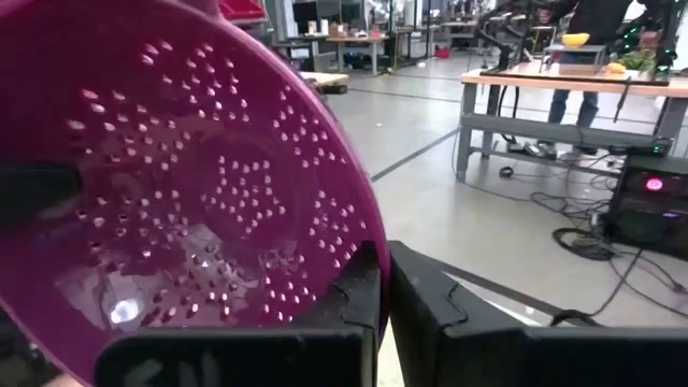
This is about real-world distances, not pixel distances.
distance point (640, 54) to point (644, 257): 118 cm
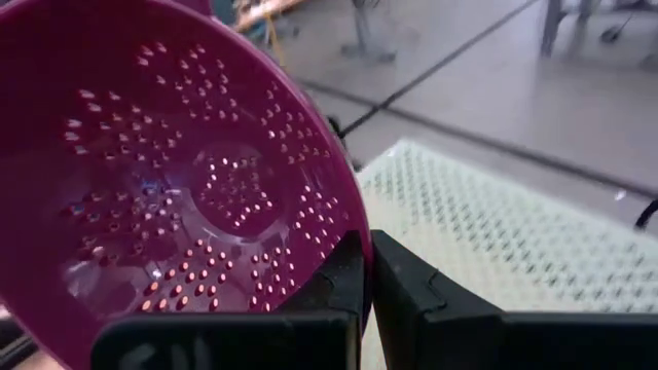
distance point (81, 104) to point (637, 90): 252 cm
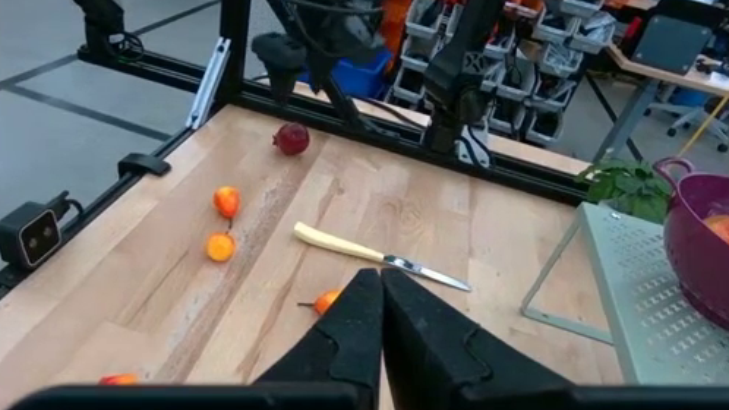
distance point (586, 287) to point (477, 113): 29 cm
